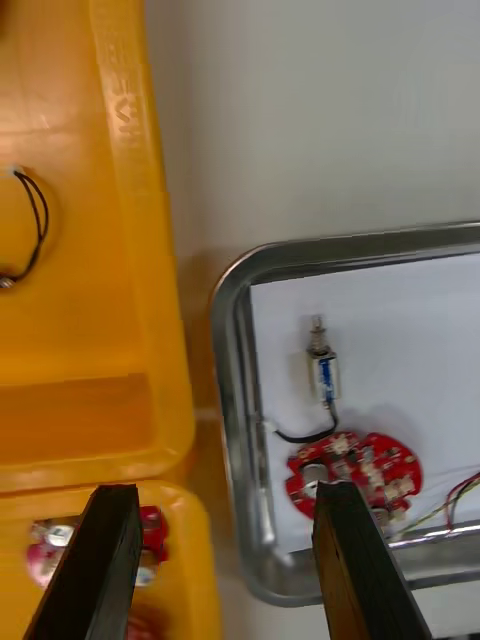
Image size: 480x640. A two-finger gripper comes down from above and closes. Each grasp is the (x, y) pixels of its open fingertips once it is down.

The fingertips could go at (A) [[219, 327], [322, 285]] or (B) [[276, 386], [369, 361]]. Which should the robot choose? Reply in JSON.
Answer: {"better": "B", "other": "misses"}

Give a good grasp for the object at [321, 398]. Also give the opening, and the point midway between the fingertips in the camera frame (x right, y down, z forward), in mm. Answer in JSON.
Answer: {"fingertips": [[274, 395], [370, 357]], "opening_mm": 63, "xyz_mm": [57, 41, 242]}

